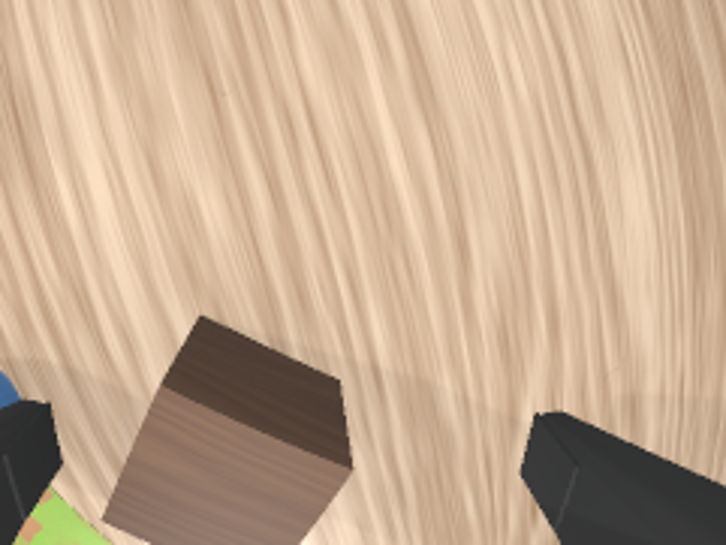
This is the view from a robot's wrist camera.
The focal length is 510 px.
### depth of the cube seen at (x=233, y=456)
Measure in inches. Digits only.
3.6

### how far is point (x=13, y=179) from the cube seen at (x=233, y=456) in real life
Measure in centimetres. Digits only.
9.1

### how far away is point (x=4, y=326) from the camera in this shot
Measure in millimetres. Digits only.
119

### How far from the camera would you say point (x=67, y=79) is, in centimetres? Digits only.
10.6

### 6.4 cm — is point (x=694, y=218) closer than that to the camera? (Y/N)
N

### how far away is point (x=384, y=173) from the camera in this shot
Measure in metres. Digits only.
0.121

